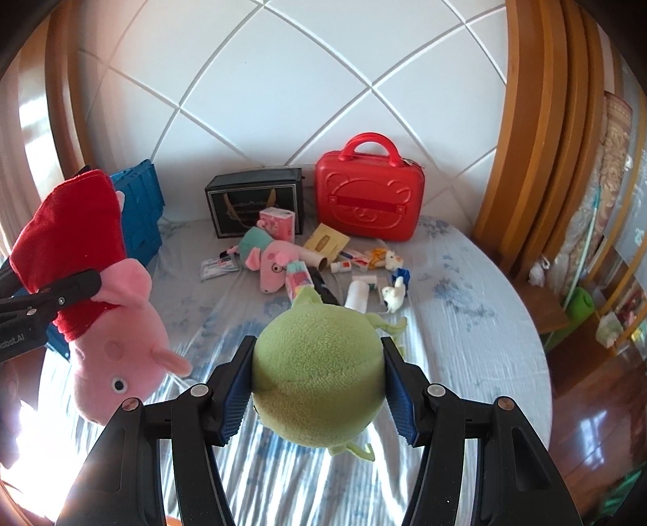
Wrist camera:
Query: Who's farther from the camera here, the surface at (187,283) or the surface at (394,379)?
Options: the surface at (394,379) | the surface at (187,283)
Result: the surface at (187,283)
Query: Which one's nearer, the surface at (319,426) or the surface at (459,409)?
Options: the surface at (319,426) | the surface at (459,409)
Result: the surface at (459,409)
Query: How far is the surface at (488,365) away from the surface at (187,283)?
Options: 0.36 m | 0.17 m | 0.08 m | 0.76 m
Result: 0.76 m
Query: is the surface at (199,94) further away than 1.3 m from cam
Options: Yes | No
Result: No
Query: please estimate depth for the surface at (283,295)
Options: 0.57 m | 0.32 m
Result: 0.57 m
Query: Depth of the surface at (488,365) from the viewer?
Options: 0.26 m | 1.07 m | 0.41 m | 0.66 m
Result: 0.41 m
